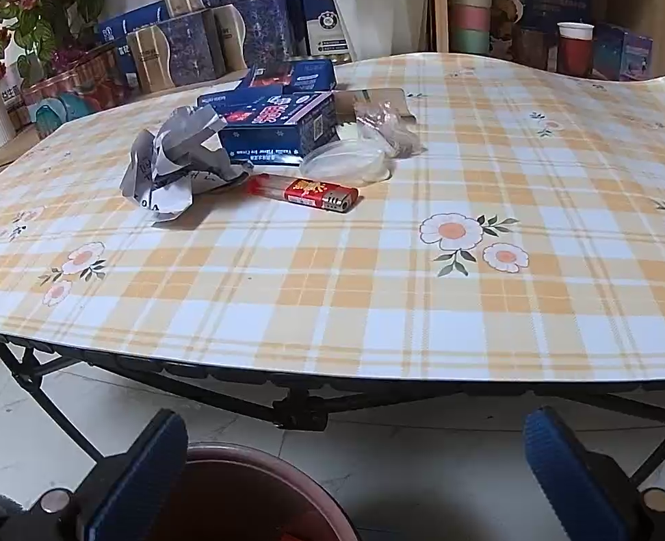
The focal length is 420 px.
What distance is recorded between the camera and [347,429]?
681 millimetres

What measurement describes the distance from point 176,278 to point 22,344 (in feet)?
0.416

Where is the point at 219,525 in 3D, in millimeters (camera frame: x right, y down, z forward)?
(-126, 270, 381)

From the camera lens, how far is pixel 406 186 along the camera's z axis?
0.969 feet

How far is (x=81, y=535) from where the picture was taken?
57 millimetres

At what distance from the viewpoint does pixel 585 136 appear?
0.351 meters

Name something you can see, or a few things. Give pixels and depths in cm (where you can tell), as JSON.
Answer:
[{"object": "clear plastic lid", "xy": [349, 161]}, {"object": "plaid table", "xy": [562, 295], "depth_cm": 19.5}, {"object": "blue box", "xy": [282, 114], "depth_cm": 34.0}, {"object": "red packet", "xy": [319, 193], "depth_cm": 28.2}]

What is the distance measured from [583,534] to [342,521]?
234 millimetres

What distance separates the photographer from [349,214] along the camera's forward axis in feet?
0.905

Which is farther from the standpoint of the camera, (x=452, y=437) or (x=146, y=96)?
(x=146, y=96)

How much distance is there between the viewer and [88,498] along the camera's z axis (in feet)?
0.212

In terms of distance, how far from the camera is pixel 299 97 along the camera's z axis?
374 mm

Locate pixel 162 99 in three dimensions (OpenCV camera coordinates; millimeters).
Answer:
(-299, -301, 654)

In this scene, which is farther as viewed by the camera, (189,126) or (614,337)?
(189,126)

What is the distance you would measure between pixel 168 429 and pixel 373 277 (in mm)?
148

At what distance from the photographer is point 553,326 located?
0.181 metres

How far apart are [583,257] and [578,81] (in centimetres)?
49.2

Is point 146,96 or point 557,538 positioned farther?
point 146,96
